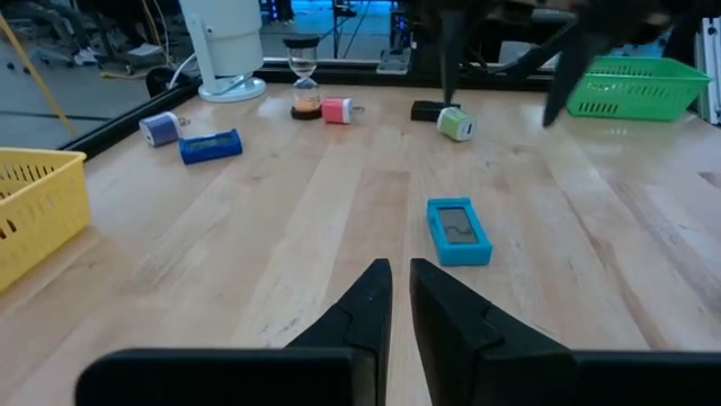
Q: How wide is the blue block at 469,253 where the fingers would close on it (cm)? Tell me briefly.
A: Something like 3.6cm.
